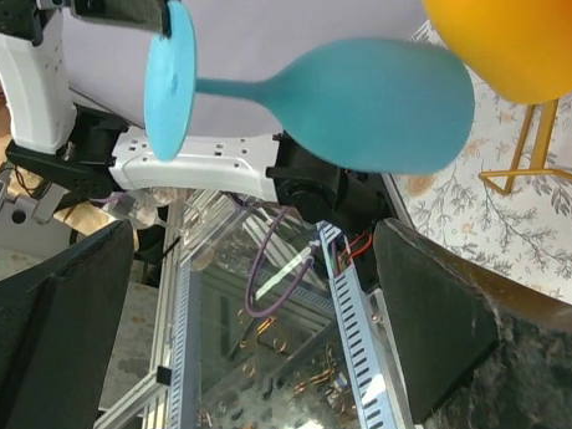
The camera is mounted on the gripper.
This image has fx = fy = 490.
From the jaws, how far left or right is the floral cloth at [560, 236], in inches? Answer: Probably 10 in to the right.
